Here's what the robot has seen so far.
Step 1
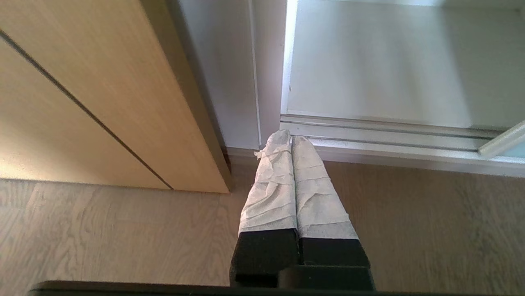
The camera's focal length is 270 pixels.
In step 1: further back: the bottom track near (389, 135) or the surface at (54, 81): The bottom track near (389, 135).
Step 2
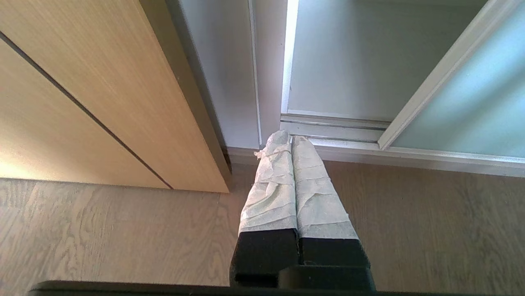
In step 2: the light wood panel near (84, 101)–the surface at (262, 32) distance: 26.8 cm.
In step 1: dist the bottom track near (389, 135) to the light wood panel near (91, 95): 70.8 cm.
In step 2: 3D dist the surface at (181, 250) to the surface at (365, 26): 90.6 cm.
